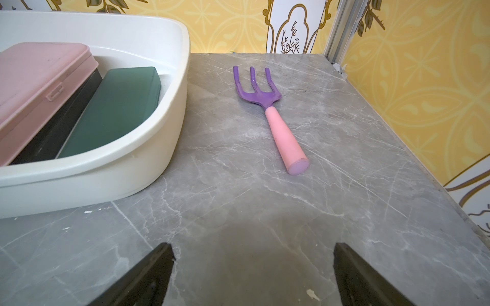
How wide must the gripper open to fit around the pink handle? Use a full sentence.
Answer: The width of the pink handle is 2.3 cm.
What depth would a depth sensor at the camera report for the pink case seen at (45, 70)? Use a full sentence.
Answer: The camera sees the pink case seen at (45, 70) at a depth of 19.7 cm.
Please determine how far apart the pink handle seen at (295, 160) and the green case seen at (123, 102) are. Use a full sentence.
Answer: The Euclidean distance from the pink handle seen at (295, 160) to the green case seen at (123, 102) measures 22.3 cm.
